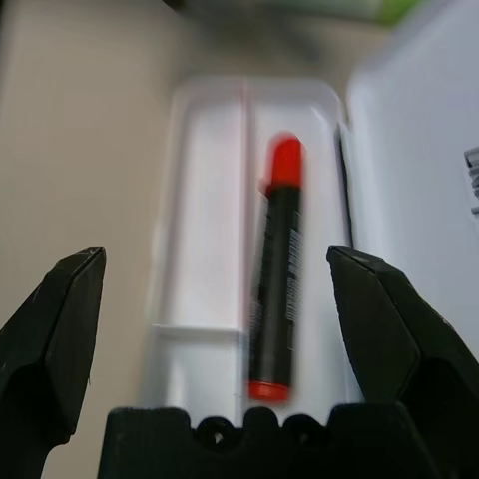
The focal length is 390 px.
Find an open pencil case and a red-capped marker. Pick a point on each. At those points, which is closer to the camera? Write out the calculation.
Open pencil case: pixel (206, 229), depth: about 18.5 cm
Red-capped marker: pixel (277, 270), depth: about 16.2 cm
Compare the depths: 16.2 < 18.5
Answer: red-capped marker
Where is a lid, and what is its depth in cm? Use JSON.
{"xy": [432, 200], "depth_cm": 14.7}
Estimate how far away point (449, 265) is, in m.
0.134
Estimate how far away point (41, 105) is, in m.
0.231
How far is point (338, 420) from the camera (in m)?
0.060
